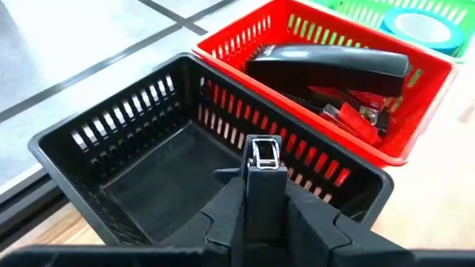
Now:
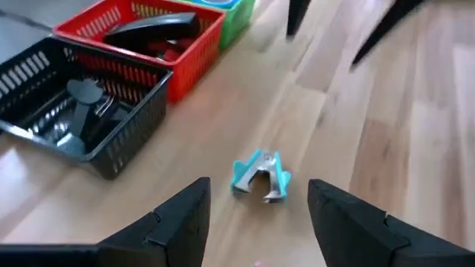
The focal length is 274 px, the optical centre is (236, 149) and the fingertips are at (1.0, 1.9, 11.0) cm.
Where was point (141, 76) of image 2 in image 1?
[309, 155]
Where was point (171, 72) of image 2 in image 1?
[391, 182]
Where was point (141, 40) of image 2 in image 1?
[305, 80]
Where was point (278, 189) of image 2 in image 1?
out of view
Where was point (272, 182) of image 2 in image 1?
out of view
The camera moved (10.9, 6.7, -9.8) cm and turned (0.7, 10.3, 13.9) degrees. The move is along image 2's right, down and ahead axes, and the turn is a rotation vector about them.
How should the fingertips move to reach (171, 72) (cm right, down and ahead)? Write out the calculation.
Match in image 1: (391, 182)
Lens distortion: small
Corrected for the turn = (391, 182) rotated by (-0.7, -10.3, -13.9) degrees = (335, 153)
Parallax in x = 335 - 171 = 164 px
Pixels from centre = 335 - 236 = 99 px
Depth = (focal length * move right - pixels from centre * move ahead) / parallax = (274 * 10.9 - 99 * (-9.8)) / 164 = (2986.6 - (-970.2)) / 164 = 3956.8 / 164 = 24.1 cm
Right of the camera = (x - centre x) * depth / focal length = (171 - 236) * 24.1 / 274 = -5.7 cm
Down from the camera = (y - centre y) * depth / focal length = (72 - 149) * 24.1 / 274 = -6.8 cm
Offset = (right, down, depth) - fingertips = (-5.7, -6.8, 24.1) - (1.0, 1.9, 11.0) = (-6.7, -8.7, 13.1) cm
Between the fingers? no
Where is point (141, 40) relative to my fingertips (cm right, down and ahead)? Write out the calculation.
Match in image 1: (305, 80)
Lens distortion: small
Corrected for the turn = (305, 80) rotated by (-0.7, -10.3, -13.9) degrees = (237, 77)
Parallax in x = 237 - 141 = 96 px
Pixels from centre = 237 - 236 = 1 px
Depth = (focal length * move right - pixels from centre * move ahead) / parallax = (274 * 10.9 - 1 * (-9.8)) / 96 = (2986.6 - (-9.8)) / 96 = 2996.4 / 96 = 31.2 cm
Right of the camera: about -10.9 cm
Down from the camera: about -12.6 cm
Offset = (right, down, depth) - fingertips = (-10.9, -12.6, 31.2) - (1.0, 1.9, 11.0) = (-11.9, -14.5, 20.2) cm
Between the fingers? no
